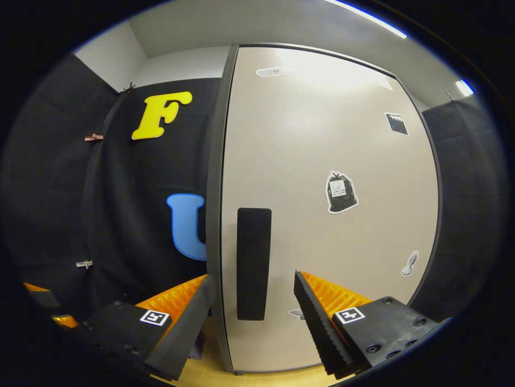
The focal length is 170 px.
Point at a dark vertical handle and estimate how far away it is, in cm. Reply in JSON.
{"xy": [254, 218], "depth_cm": 16.0}
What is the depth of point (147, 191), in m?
0.629
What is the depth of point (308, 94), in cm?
17.9
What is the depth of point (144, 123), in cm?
65.4
